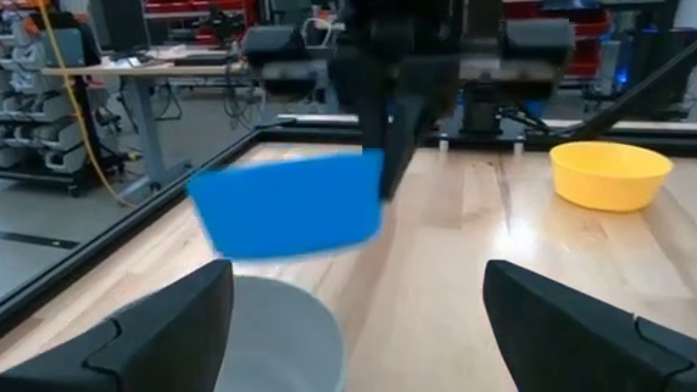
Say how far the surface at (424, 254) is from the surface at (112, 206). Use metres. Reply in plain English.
From the surface at (424, 254) to the surface at (112, 206) it is 2.58 m.
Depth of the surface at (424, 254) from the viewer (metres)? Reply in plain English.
From where the picture was taken, the surface at (424, 254) is about 0.45 m away.
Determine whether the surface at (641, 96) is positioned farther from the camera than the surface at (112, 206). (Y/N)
N
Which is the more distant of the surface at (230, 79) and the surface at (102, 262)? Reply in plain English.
Seen from the camera, of the surface at (230, 79) and the surface at (102, 262) the further one is the surface at (230, 79).
